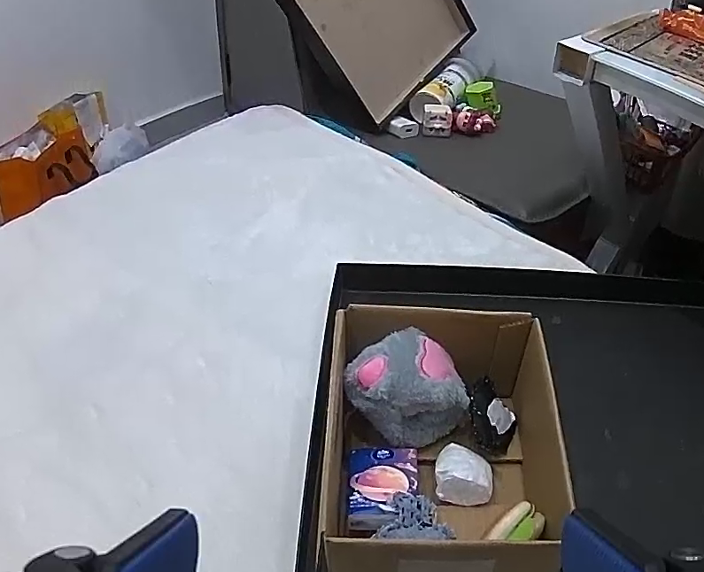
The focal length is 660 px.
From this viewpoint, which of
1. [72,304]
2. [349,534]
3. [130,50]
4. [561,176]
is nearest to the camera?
[349,534]

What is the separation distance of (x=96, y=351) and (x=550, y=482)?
1.404 ft

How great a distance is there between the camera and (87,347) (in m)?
0.60

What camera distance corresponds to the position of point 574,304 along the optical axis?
0.63 metres

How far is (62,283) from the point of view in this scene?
681mm

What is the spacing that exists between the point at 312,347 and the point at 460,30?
779 mm

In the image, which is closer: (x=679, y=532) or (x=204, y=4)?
(x=679, y=532)

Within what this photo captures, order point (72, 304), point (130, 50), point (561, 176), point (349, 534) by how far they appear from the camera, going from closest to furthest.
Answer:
point (349, 534)
point (72, 304)
point (561, 176)
point (130, 50)

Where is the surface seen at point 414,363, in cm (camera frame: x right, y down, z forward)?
(4.4, 5.4, 46.1)

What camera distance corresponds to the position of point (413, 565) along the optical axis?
35.7 centimetres

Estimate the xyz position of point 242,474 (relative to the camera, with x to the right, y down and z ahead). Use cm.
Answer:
(-8.5, 14.3, 48.7)

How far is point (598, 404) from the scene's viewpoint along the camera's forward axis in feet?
1.76

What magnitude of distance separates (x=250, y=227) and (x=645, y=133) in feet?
1.87

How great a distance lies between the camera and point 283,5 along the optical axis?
0.88 meters

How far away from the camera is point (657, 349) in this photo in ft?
1.93

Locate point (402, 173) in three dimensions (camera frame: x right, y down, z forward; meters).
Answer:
(0.062, -0.141, 0.817)

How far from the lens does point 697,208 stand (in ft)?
3.35

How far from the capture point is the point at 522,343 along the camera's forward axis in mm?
497

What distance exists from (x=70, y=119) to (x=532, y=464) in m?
1.46

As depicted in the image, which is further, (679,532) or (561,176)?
(561,176)

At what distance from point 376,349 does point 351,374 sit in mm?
27

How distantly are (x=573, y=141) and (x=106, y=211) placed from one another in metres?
0.69

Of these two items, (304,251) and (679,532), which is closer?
(679,532)
